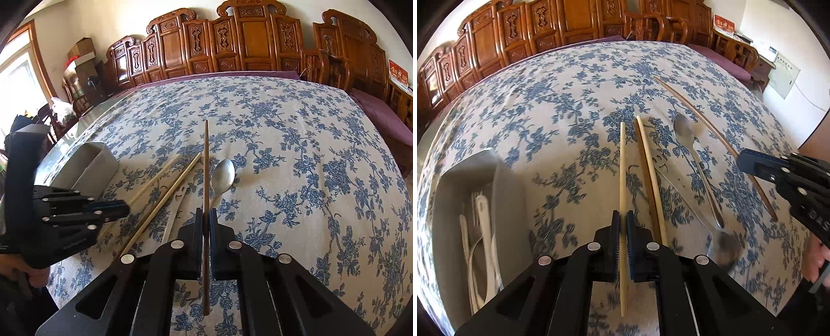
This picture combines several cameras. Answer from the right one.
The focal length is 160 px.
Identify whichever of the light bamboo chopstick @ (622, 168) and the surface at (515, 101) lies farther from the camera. The surface at (515, 101)
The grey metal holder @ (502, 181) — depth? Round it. 4in
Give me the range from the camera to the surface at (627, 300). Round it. 4in
